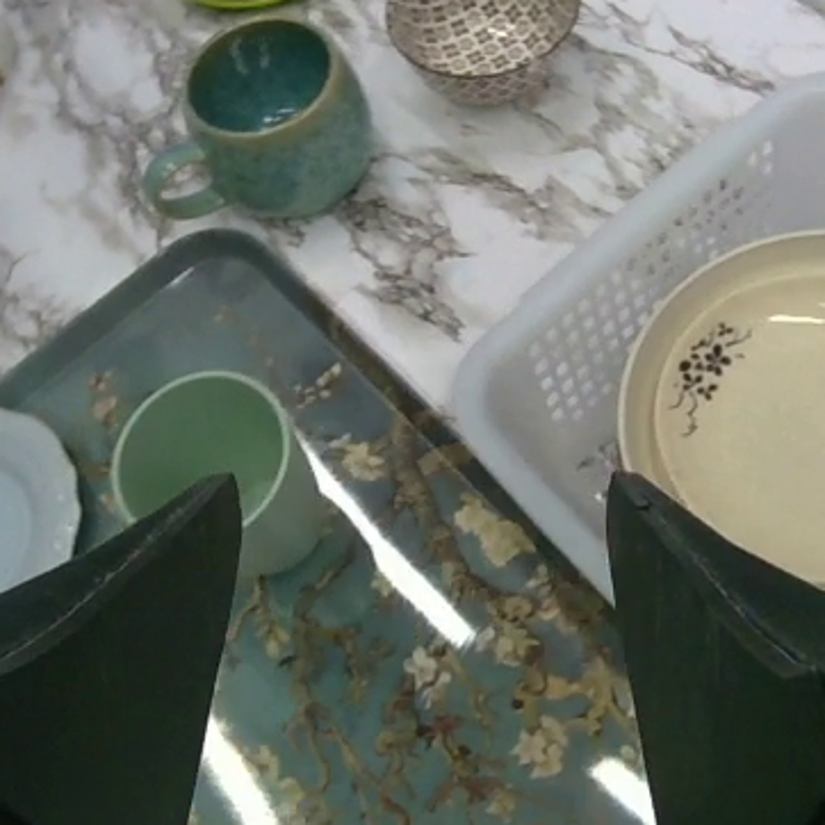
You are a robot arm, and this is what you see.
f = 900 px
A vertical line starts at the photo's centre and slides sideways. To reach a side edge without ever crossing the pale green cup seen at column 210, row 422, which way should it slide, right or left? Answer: Right
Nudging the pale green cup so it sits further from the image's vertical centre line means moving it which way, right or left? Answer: Left
